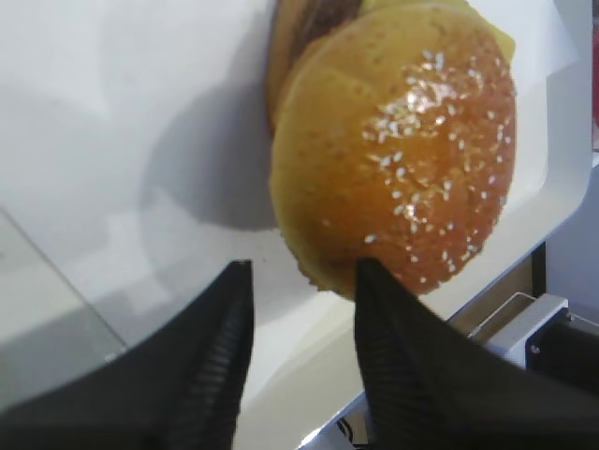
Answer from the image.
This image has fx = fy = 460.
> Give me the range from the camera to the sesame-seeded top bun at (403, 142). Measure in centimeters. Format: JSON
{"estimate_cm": 11.2}
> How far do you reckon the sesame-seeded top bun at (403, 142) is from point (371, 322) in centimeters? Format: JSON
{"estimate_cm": 4.4}
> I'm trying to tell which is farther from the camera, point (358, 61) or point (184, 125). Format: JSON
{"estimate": "point (184, 125)"}
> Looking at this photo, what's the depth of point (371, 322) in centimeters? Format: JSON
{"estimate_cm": 10.1}
